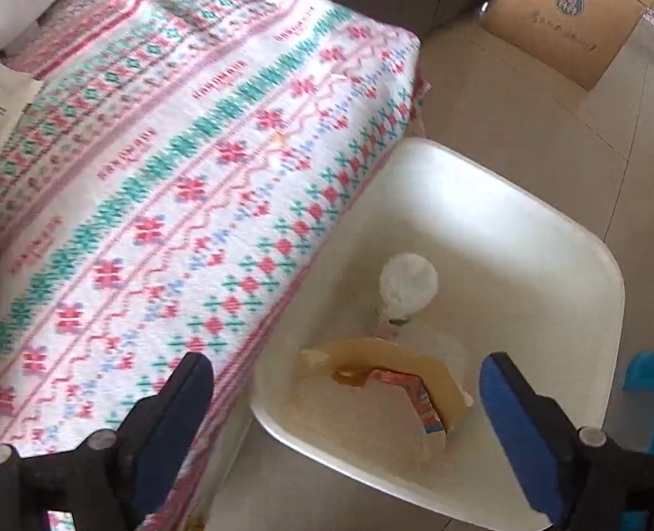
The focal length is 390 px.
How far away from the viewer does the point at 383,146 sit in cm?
21.4

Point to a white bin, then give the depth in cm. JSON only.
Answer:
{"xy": [573, 262], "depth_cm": 27.9}

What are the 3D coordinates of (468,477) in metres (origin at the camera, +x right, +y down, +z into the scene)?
(0.119, 0.184, 0.287)

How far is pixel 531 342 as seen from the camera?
34.3 centimetres

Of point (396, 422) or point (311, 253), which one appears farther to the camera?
point (396, 422)

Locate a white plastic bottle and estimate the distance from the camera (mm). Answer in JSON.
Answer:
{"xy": [408, 285], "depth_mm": 363}

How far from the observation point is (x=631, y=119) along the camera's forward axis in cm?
76.9

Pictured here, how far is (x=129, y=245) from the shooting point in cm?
17.1

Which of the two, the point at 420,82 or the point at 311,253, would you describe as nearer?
the point at 311,253

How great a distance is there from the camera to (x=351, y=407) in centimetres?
39.6

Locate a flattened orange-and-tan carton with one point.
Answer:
(428, 377)

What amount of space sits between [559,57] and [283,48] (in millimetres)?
891

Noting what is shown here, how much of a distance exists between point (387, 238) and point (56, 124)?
0.959 ft

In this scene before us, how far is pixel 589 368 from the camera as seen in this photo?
0.761 ft

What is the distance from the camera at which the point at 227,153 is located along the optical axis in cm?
19.4

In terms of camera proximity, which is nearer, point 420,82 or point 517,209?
point 420,82

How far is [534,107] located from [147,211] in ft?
2.679

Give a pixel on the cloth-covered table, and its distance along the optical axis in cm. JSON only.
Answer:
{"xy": [183, 160], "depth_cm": 19.1}

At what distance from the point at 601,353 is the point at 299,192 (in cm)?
23.5

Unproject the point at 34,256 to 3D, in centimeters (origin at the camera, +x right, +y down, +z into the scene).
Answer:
(-15.4, -0.4, 16.5)

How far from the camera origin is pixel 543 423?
7.1cm
